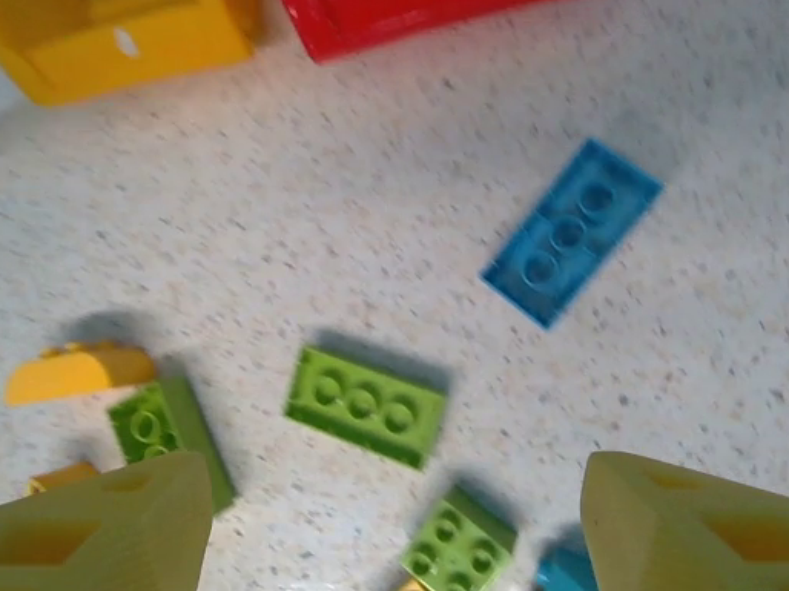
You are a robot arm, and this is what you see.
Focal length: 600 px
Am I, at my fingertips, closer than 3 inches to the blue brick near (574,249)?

No

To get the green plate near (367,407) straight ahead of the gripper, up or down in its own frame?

Down

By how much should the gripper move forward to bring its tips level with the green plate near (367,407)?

5 inches

